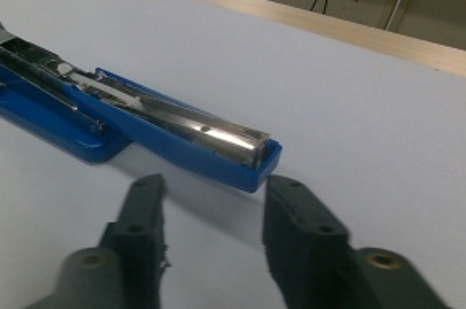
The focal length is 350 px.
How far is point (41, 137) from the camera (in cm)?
20.1
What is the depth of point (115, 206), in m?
0.168
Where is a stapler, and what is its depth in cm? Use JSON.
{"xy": [89, 111], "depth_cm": 18.3}
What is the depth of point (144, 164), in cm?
18.7
